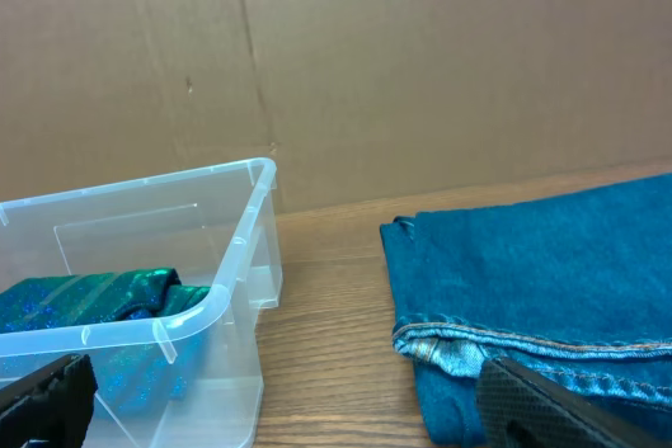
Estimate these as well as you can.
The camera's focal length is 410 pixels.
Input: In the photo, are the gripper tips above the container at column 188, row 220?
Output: No.
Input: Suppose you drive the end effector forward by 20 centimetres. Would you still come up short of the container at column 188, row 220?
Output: yes
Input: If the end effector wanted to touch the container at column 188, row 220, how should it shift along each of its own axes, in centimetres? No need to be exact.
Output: It's 11 centimetres to the left, 12 centimetres down and 37 centimetres forward.
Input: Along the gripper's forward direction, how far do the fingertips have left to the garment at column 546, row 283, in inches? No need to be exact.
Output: The garment at column 546, row 283 is 8 inches ahead.
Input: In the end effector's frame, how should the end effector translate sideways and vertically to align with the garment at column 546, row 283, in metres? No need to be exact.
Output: In the gripper frame, pointing the fingers straight at the garment at column 546, row 283 calls for a shift of 0.20 metres to the right and 0.10 metres down.
